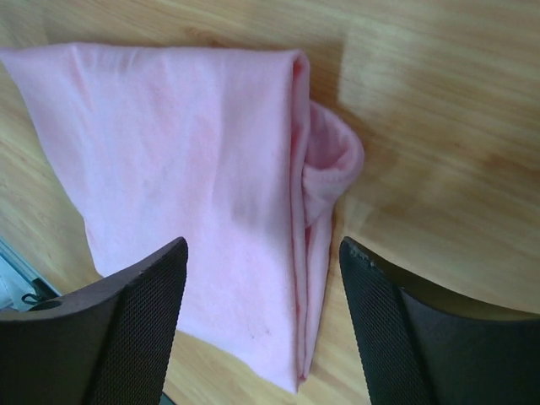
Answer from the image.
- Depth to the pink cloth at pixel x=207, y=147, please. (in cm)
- About 15.8 cm
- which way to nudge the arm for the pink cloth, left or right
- Left
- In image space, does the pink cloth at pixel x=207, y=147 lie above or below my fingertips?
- Above
